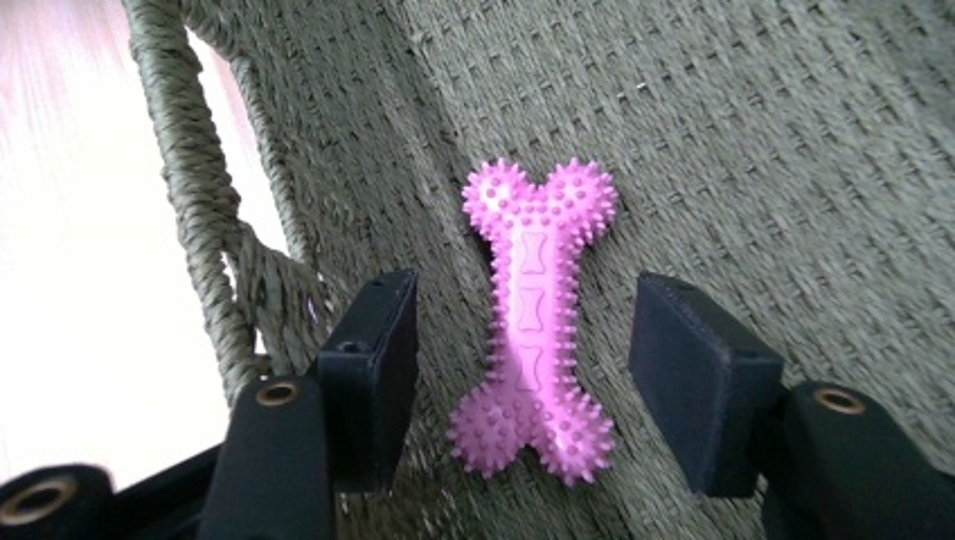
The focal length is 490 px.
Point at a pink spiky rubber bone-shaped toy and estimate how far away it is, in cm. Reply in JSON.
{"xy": [539, 221], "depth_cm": 17.9}
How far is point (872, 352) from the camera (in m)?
0.17
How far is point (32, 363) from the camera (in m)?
0.25
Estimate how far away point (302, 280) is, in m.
0.13
